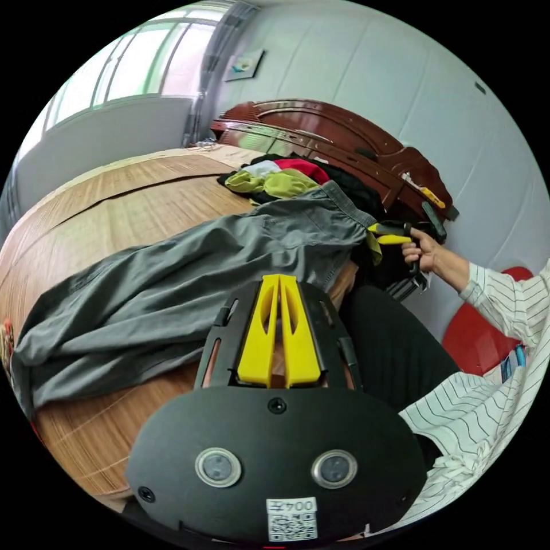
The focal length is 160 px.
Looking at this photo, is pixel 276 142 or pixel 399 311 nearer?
pixel 399 311

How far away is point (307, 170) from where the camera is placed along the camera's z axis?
1.934 ft

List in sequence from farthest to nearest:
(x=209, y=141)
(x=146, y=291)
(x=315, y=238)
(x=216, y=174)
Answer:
(x=209, y=141)
(x=216, y=174)
(x=315, y=238)
(x=146, y=291)

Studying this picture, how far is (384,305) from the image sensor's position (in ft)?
1.113

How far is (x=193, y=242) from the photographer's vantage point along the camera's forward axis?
313mm

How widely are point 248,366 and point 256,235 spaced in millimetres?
362

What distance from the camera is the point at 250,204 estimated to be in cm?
58.4

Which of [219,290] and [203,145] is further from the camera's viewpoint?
[203,145]

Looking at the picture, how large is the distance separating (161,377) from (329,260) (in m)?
0.425

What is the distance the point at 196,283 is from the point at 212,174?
76.9 cm

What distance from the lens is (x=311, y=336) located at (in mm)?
78

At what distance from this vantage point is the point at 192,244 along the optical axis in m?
0.309

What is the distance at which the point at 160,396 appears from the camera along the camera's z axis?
152mm

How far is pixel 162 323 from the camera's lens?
20.1 cm

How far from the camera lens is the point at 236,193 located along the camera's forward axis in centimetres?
62.5

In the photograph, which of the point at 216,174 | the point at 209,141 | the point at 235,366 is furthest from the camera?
the point at 209,141

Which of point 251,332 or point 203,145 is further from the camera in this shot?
point 203,145

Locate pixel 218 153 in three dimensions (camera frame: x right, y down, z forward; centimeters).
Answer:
(-52.6, -114.0, 114.8)

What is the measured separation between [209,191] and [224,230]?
0.367 meters

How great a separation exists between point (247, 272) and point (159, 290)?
0.168 meters

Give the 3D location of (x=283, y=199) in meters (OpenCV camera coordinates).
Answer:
(0.026, -0.301, 0.561)

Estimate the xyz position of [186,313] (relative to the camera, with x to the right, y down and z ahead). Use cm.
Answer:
(-14.1, 5.2, 22.7)

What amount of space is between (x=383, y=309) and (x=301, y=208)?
40.5 centimetres
